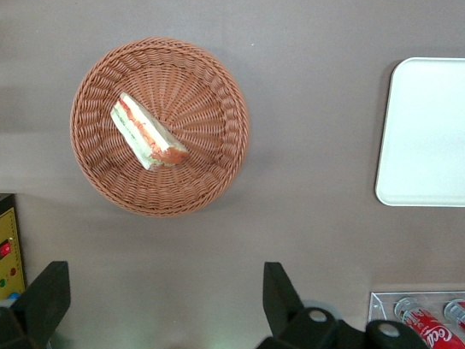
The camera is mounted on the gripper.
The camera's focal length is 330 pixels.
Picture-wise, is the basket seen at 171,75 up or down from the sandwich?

up

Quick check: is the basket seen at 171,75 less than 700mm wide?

yes

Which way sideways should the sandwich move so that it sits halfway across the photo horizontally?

right

